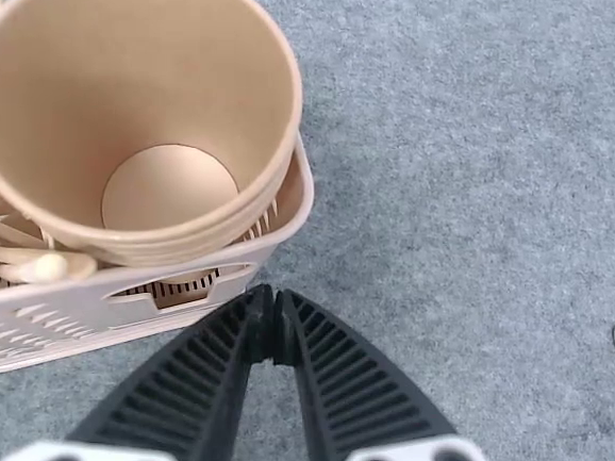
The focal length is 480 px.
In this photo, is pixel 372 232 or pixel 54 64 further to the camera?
pixel 372 232

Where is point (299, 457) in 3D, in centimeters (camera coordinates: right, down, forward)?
(-0.4, 12.4, 26.8)

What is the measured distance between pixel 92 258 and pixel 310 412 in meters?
0.07

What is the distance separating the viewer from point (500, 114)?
14.57 inches

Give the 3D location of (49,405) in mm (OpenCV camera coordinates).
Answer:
(-133, 90, 249)

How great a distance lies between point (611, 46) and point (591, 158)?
11.9 cm

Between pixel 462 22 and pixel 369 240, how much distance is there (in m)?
0.20

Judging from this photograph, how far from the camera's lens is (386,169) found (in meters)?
0.33

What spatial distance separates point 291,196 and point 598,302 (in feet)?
0.94

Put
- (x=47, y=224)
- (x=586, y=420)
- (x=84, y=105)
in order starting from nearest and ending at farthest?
(x=47, y=224) < (x=84, y=105) < (x=586, y=420)

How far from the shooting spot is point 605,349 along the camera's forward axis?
0.33 metres

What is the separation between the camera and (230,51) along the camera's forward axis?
14.2 centimetres

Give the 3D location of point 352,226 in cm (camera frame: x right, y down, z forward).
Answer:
(3.0, -0.3, 31.6)

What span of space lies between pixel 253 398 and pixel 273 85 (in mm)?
192

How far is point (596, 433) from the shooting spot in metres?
0.31

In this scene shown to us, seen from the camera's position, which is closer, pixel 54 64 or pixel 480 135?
pixel 54 64

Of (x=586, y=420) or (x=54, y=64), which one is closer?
(x=54, y=64)

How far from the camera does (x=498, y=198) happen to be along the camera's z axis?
34.7cm

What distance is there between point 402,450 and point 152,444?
0.04 meters

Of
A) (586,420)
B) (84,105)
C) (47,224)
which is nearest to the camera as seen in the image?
(47,224)

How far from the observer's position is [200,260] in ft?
0.46

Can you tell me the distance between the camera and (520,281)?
1.088ft

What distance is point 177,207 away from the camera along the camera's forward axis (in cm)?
18.0
